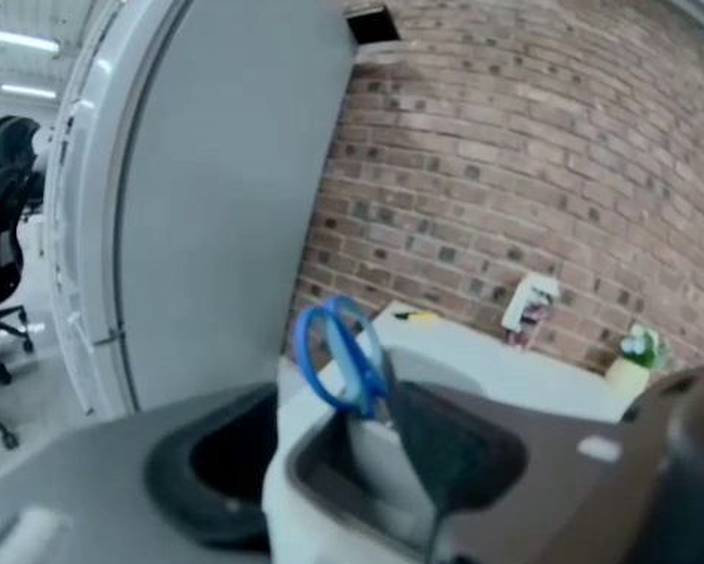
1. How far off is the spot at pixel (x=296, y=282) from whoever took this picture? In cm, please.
approx. 74.9 cm
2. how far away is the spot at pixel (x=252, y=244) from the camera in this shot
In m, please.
approx. 0.454 m
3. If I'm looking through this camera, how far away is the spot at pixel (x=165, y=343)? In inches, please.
approx. 12.6 in
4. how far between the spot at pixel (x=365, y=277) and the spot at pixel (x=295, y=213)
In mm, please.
approx. 272 mm
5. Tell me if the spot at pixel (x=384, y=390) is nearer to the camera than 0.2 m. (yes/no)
yes
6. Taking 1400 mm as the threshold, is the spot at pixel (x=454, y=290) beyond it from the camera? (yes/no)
no
